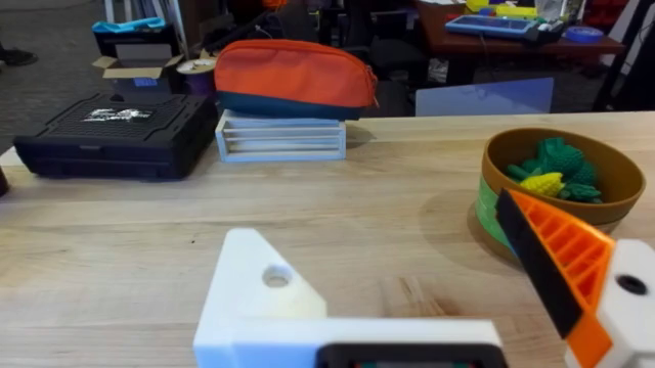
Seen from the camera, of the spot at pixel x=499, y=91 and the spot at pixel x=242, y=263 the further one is the spot at pixel x=499, y=91.
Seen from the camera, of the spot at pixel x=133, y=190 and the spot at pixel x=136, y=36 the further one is the spot at pixel x=136, y=36.
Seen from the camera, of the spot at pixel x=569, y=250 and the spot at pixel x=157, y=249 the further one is the spot at pixel x=157, y=249.
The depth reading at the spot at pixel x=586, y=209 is 31 cm.
